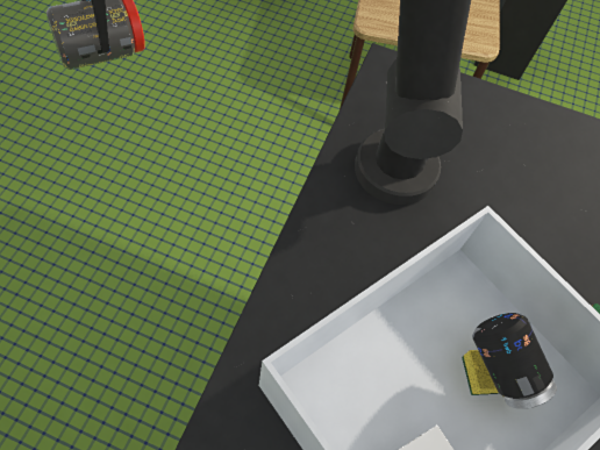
Seen from the camera, the jar located at column 85, row 34 lies at a depth of 29 inches.
Seen from the camera, the spot at pixel column 436, row 118 lies at a depth of 31 inches.
Seen from the camera, the spot at pixel column 544, row 270 lies at a depth of 31 inches.
Seen from the camera, the spot at pixel column 338, row 49 lies at a depth of 90 inches.
Seen from the camera, the spot at pixel column 198, row 322 lies at a depth of 65 inches.
